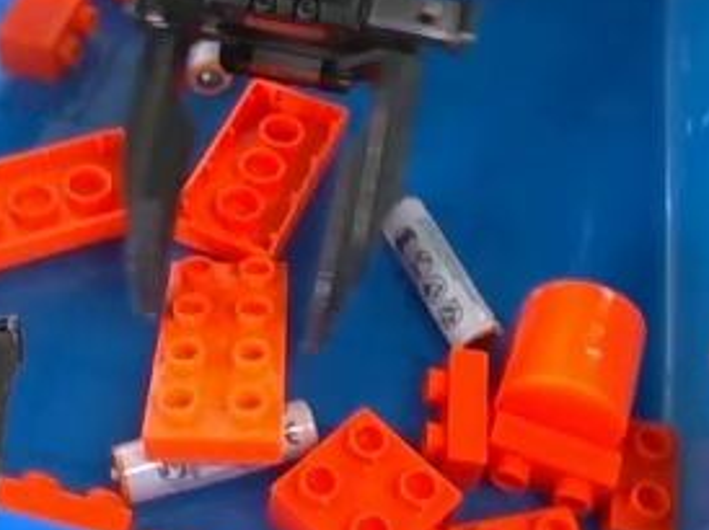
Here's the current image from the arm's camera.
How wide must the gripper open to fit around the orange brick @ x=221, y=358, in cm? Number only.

2.9

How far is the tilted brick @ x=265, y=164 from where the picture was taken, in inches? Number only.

10.9

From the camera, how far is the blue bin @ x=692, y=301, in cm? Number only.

25.2

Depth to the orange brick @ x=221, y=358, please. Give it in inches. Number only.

9.0

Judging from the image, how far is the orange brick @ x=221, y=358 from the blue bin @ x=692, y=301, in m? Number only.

0.118

